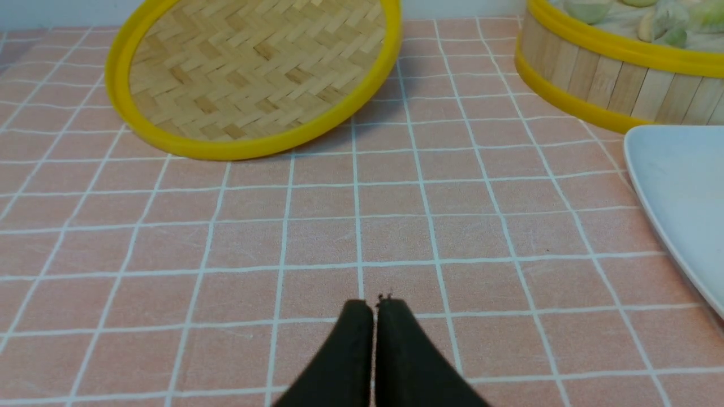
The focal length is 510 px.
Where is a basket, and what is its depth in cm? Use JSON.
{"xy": [611, 78], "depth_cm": 39.8}
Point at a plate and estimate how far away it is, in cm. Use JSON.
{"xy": [678, 192], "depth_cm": 35.1}
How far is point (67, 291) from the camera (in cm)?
29.8
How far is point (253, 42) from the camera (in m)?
0.47
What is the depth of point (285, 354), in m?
0.27
